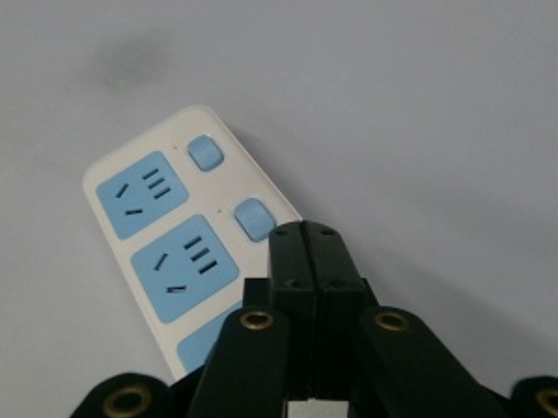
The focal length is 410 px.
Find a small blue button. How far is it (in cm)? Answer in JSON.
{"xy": [206, 153], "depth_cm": 17.7}
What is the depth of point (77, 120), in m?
0.247
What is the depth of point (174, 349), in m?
0.142
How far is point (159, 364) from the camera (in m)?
0.169
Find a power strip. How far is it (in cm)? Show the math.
Pixel: (189, 204)
Endpoints: (125, 277), (275, 186)
Size in the image = sqrt((275 - 125)^2 + (277 - 186)^2) = 175 px
True size ≈ 6.9 cm
Depth = focal length * true size / size in the image = 410 * 6.9 / 175 = 16.2 cm
